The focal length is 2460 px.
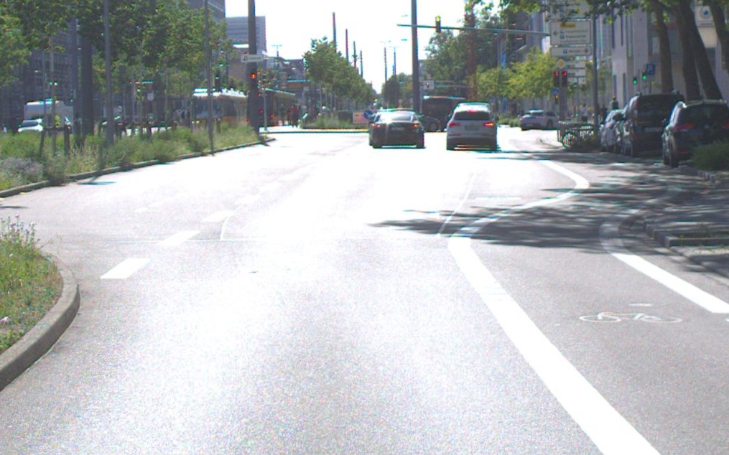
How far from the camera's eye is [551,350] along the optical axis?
16222mm

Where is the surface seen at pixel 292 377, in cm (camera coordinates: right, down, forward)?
(-42, 88, 1448)

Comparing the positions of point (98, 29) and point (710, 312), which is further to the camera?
point (98, 29)

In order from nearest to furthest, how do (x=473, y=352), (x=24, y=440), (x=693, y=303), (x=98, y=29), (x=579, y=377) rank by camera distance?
1. (x=24, y=440)
2. (x=579, y=377)
3. (x=473, y=352)
4. (x=693, y=303)
5. (x=98, y=29)

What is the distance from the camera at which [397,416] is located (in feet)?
41.5

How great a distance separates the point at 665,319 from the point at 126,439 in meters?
7.74

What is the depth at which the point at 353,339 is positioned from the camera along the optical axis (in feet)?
55.5

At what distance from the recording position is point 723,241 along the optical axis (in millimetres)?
27684

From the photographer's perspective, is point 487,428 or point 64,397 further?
point 64,397

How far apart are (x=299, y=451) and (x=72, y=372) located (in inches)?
150

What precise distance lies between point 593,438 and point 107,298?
30.8 feet

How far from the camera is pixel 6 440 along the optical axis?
37.9ft

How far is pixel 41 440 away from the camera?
11.5 meters

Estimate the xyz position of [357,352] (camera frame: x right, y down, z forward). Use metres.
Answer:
(-0.05, 0.80, 15.99)

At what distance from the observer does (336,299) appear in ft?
67.4

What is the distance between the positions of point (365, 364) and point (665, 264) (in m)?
10.4

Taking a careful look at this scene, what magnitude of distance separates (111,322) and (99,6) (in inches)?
1998

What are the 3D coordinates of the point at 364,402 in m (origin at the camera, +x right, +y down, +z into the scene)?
(0.00, 0.92, 13.11)

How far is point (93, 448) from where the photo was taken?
1131cm

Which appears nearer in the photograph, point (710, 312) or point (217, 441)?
point (217, 441)

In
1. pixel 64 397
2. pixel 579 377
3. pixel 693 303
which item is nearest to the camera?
pixel 64 397

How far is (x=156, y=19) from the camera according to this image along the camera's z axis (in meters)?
67.8

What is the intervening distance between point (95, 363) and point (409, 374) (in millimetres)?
1975
